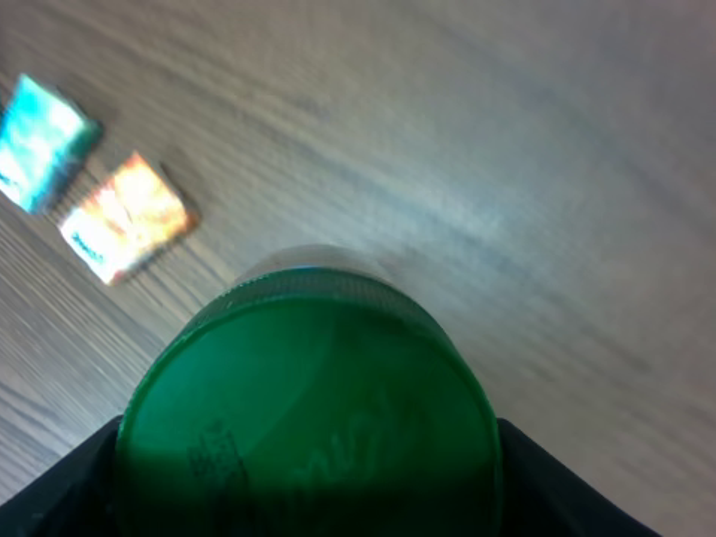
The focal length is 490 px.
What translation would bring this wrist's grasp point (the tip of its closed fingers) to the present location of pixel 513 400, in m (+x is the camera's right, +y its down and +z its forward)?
(0.103, 0.047, 0.212)

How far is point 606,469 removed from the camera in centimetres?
30.3

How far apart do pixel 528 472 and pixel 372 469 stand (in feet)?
0.077

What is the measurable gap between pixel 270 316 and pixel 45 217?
13.11 inches

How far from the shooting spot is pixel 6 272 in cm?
33.0

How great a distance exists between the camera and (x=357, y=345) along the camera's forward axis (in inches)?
2.91

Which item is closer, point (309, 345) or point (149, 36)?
point (309, 345)

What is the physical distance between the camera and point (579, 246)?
0.304m

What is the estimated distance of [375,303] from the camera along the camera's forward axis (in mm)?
76

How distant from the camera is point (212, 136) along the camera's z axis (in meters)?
0.320

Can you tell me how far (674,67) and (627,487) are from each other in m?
0.254

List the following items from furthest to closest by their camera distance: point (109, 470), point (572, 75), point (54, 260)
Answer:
point (54, 260), point (572, 75), point (109, 470)

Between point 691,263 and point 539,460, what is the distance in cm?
28.3

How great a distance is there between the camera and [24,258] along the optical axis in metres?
0.329

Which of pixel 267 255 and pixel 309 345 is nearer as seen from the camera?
pixel 309 345

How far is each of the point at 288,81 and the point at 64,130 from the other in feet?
0.486

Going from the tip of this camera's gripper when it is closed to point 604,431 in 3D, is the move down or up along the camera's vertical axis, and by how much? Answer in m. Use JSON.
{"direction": "down", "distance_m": 0.065}

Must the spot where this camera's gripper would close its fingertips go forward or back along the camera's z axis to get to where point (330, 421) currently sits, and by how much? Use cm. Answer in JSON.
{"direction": "back", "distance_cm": 1.9}

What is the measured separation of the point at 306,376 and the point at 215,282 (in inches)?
10.26

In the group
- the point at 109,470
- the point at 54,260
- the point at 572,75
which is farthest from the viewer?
the point at 54,260

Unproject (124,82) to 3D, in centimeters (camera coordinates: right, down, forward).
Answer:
(-16.2, -12.9, 32.4)

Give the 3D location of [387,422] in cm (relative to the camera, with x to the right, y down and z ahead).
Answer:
(0.4, 2.4, 7.6)

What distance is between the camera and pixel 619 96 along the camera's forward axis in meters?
0.303

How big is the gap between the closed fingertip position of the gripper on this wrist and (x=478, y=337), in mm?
229

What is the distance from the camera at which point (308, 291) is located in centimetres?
7.6

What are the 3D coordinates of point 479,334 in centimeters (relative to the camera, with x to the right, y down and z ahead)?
(7.5, 4.1, 30.8)
